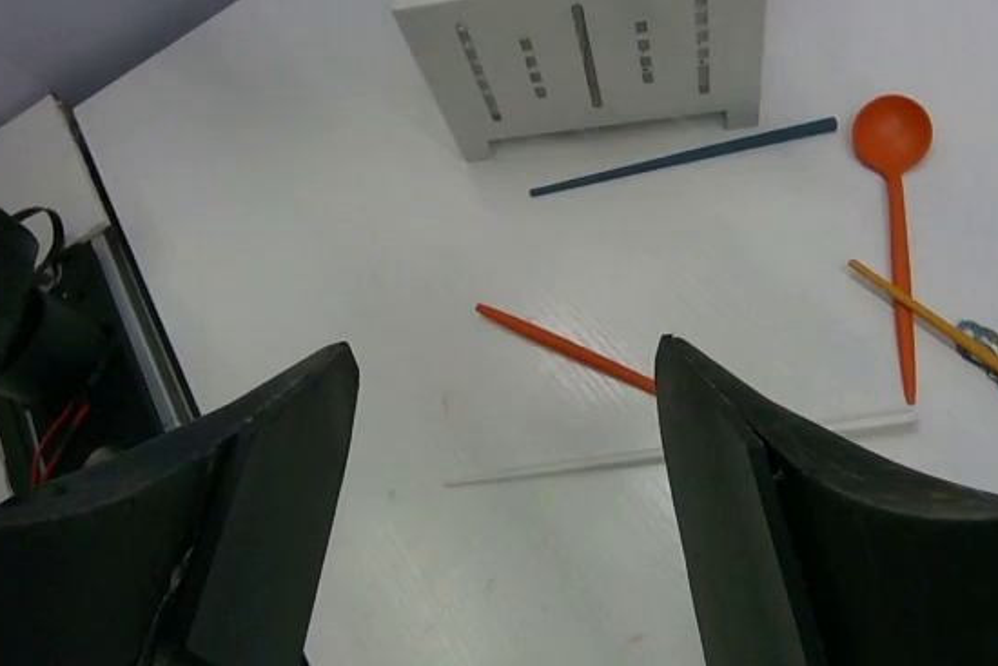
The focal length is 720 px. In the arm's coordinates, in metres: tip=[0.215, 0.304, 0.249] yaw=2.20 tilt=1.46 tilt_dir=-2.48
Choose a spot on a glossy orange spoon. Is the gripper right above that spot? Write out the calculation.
Glossy orange spoon: pixel (897, 187)
Where the gripper would land: (630, 565)
Gap right in the picture ~ 0.162 m
Gap up in the picture ~ 0.182 m
Picture right, in the arm's axes = (cos(yaw), sin(yaw)) = (cos(2.20), sin(2.20)) = (-0.589, 0.808)
Picture up, in the arm's axes = (-sin(yaw), cos(yaw)) = (-0.808, -0.589)
Move = gap right * picture right + gap up * picture up = 0.162 * (-0.589, 0.808) + 0.182 * (-0.808, -0.589) = (-0.242, 0.024) m
Goal = tip + move = (0.215, 0.304) + (-0.242, 0.024) = (-0.027, 0.328) m
Length of the move = sqrt((-0.242)**2 + 0.024**2) = 0.243 m
Lined up (within 0.02 m)? 0.243 >= 0.02, so no
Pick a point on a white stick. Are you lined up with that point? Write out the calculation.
White stick: pixel (621, 461)
Where the gripper would land: (630, 565)
Gap right in the picture ~ 0.000 m
Gap up in the picture ~ 0.048 m
Picture right, in the arm's axes = (cos(yaw), sin(yaw)) = (cos(2.20), sin(2.20)) = (-0.589, 0.808)
Picture up, in the arm's axes = (-sin(yaw), cos(yaw)) = (-0.808, -0.589)
Move = gap right * picture right + gap up * picture up = 0.000 * (-0.589, 0.808) + 0.048 * (-0.808, -0.589) = (-0.039, -0.028) m
Goal = tip + move = (0.215, 0.304) + (-0.039, -0.028) = (0.176, 0.276) m
Length of the move = sqrt((-0.039)**2 + (-0.028)**2) = 0.048 m
Lined up (within 0.02 m)? 0.048 >= 0.02, so no
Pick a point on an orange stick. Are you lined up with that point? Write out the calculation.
Orange stick: pixel (563, 345)
Where the gripper would land: (630, 565)
Gap right in the picture ~ -0.026 m
Gap up in the picture ~ 0.112 m
Picture right, in the arm's axes = (cos(yaw), sin(yaw)) = (cos(2.20), sin(2.20)) = (-0.589, 0.808)
Picture up, in the arm's axes = (-sin(yaw), cos(yaw)) = (-0.808, -0.589)
Move = gap right * picture right + gap up * picture up = -0.026 * (-0.589, 0.808) + 0.112 * (-0.808, -0.589) = (-0.075, -0.087) m
Goal = tip + move = (0.215, 0.304) + (-0.075, -0.087) = (0.140, 0.217) m
Length of the move = sqrt((-0.075)**2 + (-0.087)**2) = 0.115 m
Lined up (within 0.02 m)? 0.115 >= 0.02, so no
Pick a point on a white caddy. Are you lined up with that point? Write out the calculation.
White caddy: pixel (581, 24)
Where the gripper would land: (630, 565)
Gap right in the picture ~ 0.008 m (measured in the arm's xy plane; from this camera angle, the point appears left of the landing spot)
Gap up in the picture ~ 0.240 m
Picture right, in the arm's axes = (cos(yaw), sin(yaw)) = (cos(2.20), sin(2.20)) = (-0.589, 0.808)
Picture up, in the arm's axes = (-sin(yaw), cos(yaw)) = (-0.808, -0.589)
Move = gap right * picture right + gap up * picture up = 0.008 * (-0.589, 0.808) + 0.240 * (-0.808, -0.589) = (-0.199, -0.135) m
Goal = tip + move = (0.215, 0.304) + (-0.199, -0.135) = (0.016, 0.169) m
Length of the move = sqrt((-0.199)**2 + (-0.135)**2) = 0.240 m
Lined up (within 0.02 m)? 0.240 >= 0.02, so no
